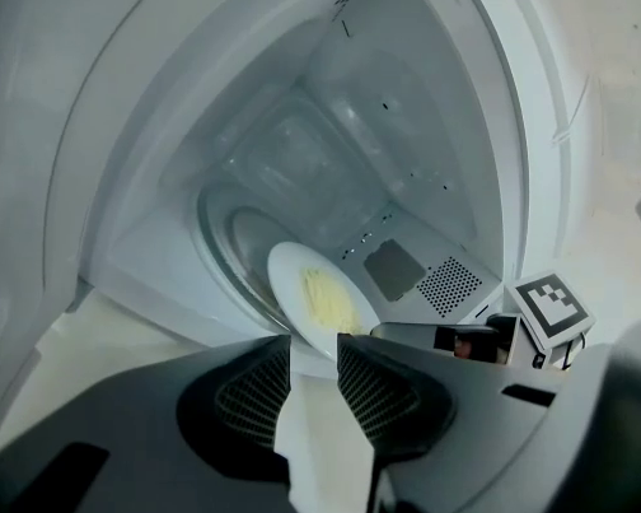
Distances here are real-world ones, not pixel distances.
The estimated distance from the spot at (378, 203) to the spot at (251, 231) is 11 inches.
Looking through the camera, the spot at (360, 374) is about 3 inches away.
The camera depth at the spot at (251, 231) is 8 inches.
